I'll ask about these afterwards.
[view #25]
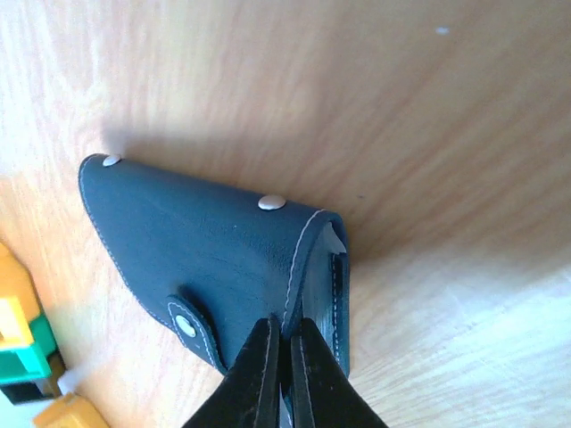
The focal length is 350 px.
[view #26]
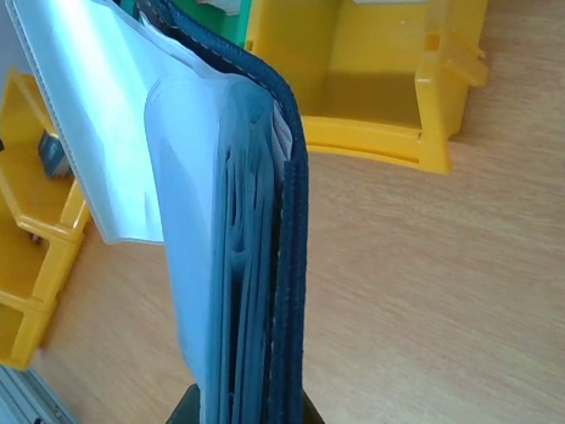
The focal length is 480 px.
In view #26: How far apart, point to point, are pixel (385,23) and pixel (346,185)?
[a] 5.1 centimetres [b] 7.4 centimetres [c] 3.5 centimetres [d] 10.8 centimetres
[d]
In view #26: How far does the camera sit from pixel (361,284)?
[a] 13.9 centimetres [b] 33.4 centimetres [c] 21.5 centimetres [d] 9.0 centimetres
[b]
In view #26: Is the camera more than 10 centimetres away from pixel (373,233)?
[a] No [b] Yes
[b]
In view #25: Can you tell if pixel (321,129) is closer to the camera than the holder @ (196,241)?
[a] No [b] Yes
[b]
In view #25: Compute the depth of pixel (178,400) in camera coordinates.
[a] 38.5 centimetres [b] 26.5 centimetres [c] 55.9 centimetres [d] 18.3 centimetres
[b]
